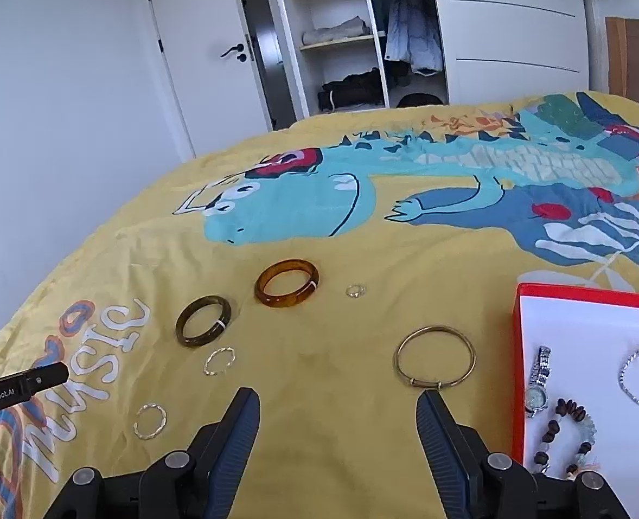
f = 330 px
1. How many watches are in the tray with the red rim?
There is one watch in the tray.
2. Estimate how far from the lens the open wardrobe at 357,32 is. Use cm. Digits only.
132.5
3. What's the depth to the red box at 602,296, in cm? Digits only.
22.4
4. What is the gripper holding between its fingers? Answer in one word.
Nothing
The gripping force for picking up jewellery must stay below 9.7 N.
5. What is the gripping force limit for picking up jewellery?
9.7 N
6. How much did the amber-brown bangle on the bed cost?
I can't tell the bangle's price from the photo.
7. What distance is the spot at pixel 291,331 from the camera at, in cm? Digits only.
33.1
